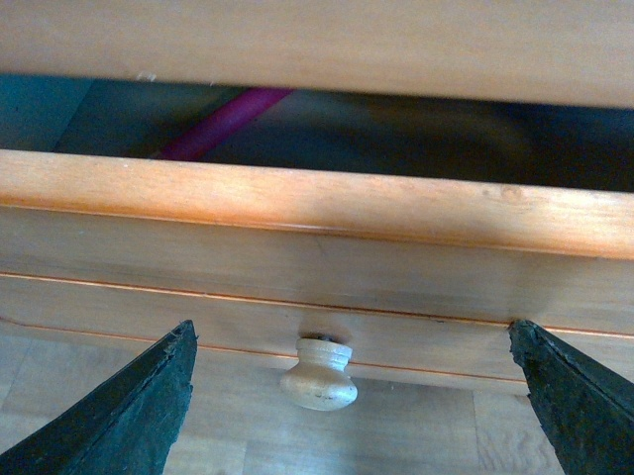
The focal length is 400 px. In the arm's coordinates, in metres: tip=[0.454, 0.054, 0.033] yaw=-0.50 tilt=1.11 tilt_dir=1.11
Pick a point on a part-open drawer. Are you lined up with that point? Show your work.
Part-open drawer: at (317, 208)
Spot straight below the gripper: (348, 330)
Error right in the image ≈ -0.006 m
Error up in the image ≈ 0.006 m
Image right, in the arm's axes = (cos(yaw), sin(yaw)) = (cos(-0.50), sin(-0.50)) = (0.878, -0.479)
Image up, in the arm's axes = (-sin(yaw), cos(yaw)) = (0.479, 0.878)
Move = error right × image right + error up × image up = -0.006 × (0.878, -0.479) + 0.006 × (0.479, 0.878) = (-0.002, 0.008) m
Goal = tip + move = (0.454, 0.054) + (-0.002, 0.008) = (0.452, 0.062) m
Distance to move = √((-0.002)² + 0.008²) = 0.008 m
Lined up (within 0.02 m)? 0.008 < 0.02, so yes
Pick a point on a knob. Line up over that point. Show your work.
Knob: at (318, 374)
Spot straight below the gripper: (348, 330)
Error right in the image ≈ -0.010 m
Error up in the image ≈ -0.005 m
Image right, in the arm's axes = (cos(yaw), sin(yaw)) = (cos(-0.50), sin(-0.50)) = (0.878, -0.479)
Image up, in the arm's axes = (-sin(yaw), cos(yaw)) = (0.479, 0.878)
Move = error right × image right + error up × image up = -0.010 × (0.878, -0.479) + (-0.005) × (0.479, 0.878) = (-0.011, 0.000) m
Goal = tip + move = (0.454, 0.054) + (-0.011, 0.000) = (0.443, 0.054) m
Distance to move = √((-0.011)² + 0.000²) = 0.011 m
Already lined up (within 0.02 m)? 0.011 < 0.02, so yes
